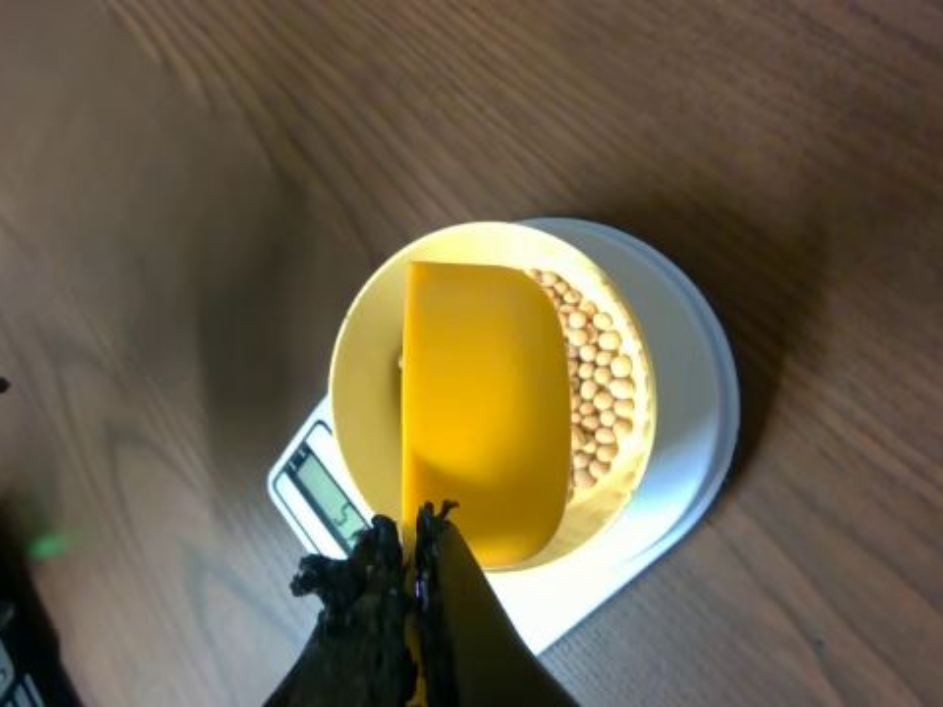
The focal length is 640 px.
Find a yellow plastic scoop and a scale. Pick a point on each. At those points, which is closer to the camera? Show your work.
Yellow plastic scoop: pixel (486, 393), depth ≈ 11.6 cm
Scale: pixel (551, 592), depth ≈ 26.0 cm
Depths: 11.6 < 26.0
Closer: yellow plastic scoop
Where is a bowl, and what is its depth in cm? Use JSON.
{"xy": [486, 244], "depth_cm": 22.2}
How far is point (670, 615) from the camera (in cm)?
25.8
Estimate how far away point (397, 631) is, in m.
0.07
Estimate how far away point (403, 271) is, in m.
0.24
